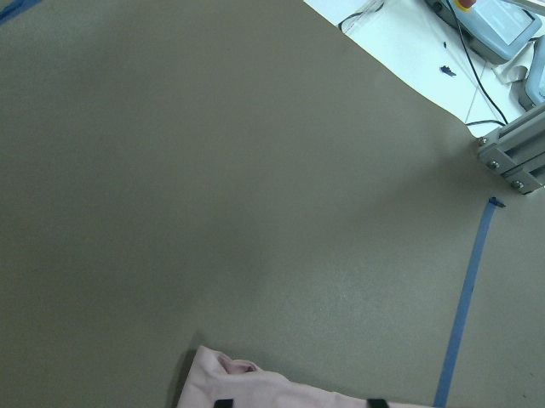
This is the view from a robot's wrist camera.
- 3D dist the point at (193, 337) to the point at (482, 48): 0.691 m.
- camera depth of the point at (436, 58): 0.638 m.
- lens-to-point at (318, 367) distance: 0.252 m.
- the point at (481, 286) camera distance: 0.334 m.
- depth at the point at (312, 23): 0.385 m.
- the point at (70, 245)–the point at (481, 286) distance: 0.315 m.
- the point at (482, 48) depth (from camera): 0.672 m.
